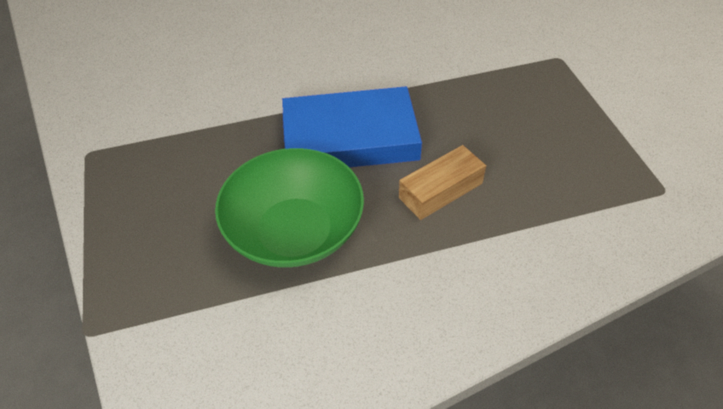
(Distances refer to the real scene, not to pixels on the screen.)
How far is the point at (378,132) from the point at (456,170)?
approximately 11.1 cm
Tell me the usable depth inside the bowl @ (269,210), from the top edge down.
approximately 4.6 cm
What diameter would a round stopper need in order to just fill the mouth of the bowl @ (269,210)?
approximately 15.4 cm
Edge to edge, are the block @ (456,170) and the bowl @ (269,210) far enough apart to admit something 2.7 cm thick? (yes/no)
yes
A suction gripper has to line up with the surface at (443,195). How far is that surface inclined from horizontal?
approximately 89°
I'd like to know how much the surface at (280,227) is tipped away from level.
approximately 0°
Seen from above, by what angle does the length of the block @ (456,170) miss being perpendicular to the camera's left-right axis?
approximately 56°
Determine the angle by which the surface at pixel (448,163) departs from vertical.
approximately 90°
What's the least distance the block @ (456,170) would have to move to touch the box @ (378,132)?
approximately 3.3 cm
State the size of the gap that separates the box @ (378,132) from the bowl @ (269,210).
approximately 1.5 cm
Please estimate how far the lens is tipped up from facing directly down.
approximately 39°
